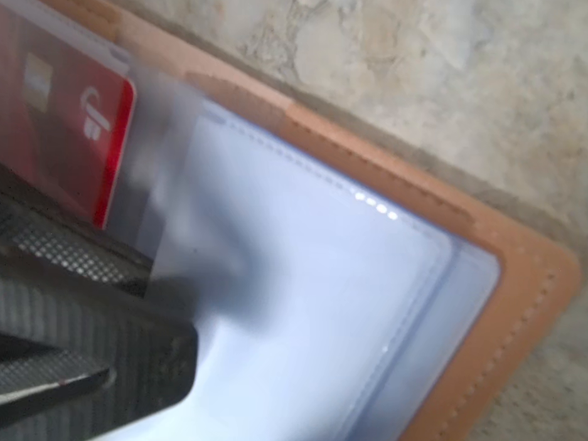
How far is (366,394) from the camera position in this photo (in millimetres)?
88

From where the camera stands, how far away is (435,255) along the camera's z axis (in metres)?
0.08

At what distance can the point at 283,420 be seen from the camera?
0.10 m

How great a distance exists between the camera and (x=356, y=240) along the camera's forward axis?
0.08 m

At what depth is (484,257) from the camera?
0.247 feet

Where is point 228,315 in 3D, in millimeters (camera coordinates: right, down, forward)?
(-16, 22, 98)

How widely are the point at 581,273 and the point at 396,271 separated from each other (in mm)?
31

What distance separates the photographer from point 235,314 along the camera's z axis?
0.319 ft

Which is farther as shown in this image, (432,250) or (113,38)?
(113,38)

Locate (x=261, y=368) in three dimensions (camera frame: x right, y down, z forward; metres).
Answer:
(-0.008, 0.033, 0.096)

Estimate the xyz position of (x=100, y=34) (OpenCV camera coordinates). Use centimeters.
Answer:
(-4.5, -4.0, 10.2)

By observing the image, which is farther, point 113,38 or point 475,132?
point 113,38

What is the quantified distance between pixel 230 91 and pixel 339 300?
0.155 ft

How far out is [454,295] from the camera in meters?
0.08

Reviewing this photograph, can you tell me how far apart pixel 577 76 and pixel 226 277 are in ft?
0.24

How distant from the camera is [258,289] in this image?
94mm

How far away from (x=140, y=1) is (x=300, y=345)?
8.0cm

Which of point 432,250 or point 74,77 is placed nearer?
point 432,250

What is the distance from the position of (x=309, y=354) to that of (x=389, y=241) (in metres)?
0.03

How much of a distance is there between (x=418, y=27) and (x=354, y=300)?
48mm

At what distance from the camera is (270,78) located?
3.50 inches
